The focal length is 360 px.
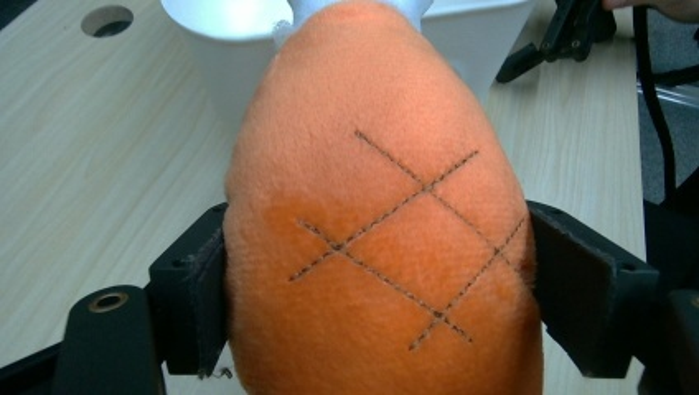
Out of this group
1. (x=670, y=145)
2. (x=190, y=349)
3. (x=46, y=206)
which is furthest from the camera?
(x=670, y=145)

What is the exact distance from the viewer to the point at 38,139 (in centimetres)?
28.9

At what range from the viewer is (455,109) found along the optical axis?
7.5 centimetres

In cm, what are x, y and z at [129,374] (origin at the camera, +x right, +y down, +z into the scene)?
(-2.9, 2.4, 4.7)

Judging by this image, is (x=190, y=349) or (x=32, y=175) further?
(x=32, y=175)

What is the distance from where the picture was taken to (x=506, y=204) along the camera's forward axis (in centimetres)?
7.6

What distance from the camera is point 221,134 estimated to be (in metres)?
0.30

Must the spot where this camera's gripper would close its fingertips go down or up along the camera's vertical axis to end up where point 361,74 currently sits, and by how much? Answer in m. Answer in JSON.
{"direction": "up", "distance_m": 0.032}

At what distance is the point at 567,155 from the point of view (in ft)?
0.98

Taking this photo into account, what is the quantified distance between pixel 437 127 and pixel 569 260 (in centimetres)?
3.8

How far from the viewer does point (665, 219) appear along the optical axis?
396 mm

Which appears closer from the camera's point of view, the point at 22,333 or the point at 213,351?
the point at 213,351

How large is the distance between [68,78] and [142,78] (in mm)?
66

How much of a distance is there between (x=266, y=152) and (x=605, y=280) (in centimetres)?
6.7

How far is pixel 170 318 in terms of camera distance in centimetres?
6.4

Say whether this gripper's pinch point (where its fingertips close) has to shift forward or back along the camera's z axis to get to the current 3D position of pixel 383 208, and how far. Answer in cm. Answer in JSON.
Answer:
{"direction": "back", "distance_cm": 4.6}

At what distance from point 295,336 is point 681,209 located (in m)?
0.61

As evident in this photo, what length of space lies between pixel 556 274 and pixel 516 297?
11mm

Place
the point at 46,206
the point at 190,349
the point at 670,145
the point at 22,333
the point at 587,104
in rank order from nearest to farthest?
1. the point at 190,349
2. the point at 22,333
3. the point at 46,206
4. the point at 587,104
5. the point at 670,145

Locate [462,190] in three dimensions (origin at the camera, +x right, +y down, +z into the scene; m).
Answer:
(0.023, -0.001, 0.070)

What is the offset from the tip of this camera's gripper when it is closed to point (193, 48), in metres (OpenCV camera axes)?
(-0.077, -0.070, 0.040)

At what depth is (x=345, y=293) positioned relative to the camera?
6.6 centimetres

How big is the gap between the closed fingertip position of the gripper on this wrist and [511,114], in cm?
25.8

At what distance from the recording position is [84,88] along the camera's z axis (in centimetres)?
31.5

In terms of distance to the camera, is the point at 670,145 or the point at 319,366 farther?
the point at 670,145

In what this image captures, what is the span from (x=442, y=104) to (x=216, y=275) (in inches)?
2.28

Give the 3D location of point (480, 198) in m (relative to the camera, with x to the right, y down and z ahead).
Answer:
(0.027, 0.000, 0.072)
